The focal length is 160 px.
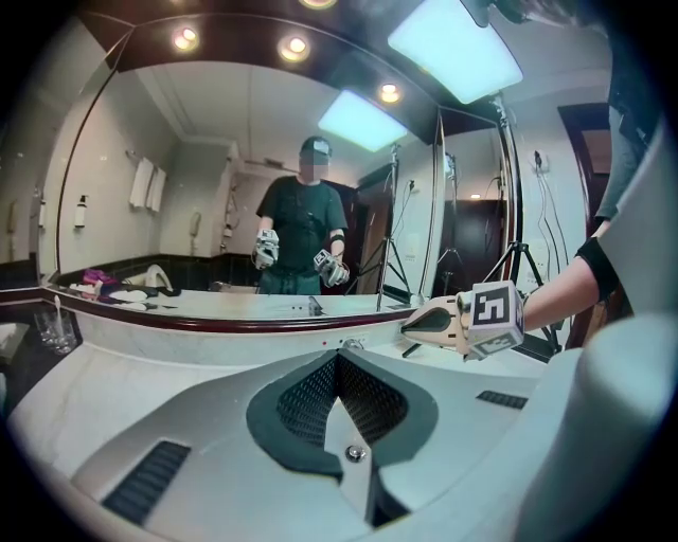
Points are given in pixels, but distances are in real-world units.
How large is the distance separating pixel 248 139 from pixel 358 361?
2.08 m

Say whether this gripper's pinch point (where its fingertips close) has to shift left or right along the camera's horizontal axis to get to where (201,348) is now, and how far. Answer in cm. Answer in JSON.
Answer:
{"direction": "left", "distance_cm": 32.2}

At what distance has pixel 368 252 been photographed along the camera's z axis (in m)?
1.85

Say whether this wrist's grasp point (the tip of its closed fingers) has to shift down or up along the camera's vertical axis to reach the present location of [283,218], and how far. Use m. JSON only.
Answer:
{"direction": "up", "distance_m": 0.339}

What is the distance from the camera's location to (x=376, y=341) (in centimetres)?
51.0

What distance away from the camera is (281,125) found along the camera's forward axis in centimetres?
116.4

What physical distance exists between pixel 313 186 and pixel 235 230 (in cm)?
150.7

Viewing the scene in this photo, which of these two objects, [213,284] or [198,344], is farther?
[213,284]

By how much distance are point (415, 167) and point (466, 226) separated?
1.974 ft

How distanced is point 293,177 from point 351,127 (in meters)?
0.43

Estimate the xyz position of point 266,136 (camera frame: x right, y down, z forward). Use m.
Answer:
(-0.727, -1.370, 1.281)

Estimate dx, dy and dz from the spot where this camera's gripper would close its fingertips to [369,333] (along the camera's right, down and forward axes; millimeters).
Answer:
(95, 157, 379)

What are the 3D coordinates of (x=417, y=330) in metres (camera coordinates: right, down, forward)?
(0.145, 0.111, 0.258)

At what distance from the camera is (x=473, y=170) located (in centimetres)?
70.8

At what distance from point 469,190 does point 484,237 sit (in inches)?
11.95

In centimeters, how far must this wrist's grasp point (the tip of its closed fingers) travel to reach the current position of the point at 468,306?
20.5

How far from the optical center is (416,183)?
3.355 feet

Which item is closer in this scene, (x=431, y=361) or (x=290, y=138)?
(x=431, y=361)

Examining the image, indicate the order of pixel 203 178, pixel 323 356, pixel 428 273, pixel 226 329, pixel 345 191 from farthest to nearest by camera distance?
pixel 345 191 → pixel 203 178 → pixel 428 273 → pixel 226 329 → pixel 323 356

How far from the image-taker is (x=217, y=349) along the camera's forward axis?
0.980 ft

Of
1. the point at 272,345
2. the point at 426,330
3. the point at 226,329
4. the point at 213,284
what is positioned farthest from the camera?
the point at 213,284

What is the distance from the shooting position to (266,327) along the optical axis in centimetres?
34.2

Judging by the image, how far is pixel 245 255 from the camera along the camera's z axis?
1.94 m

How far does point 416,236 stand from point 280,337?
3.383ft

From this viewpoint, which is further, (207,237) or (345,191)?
(345,191)

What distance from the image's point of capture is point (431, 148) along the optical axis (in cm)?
90.4

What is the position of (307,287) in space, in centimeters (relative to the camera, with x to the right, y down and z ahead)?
(-18.8, 11.8, 100.4)
